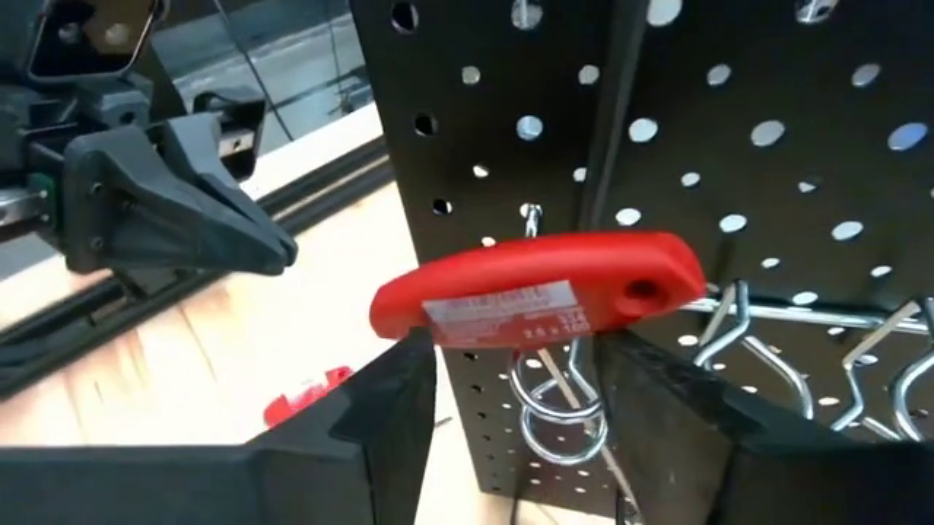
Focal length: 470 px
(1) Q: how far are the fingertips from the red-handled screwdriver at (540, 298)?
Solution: About 2.0 cm from the red-handled screwdriver at (540, 298).
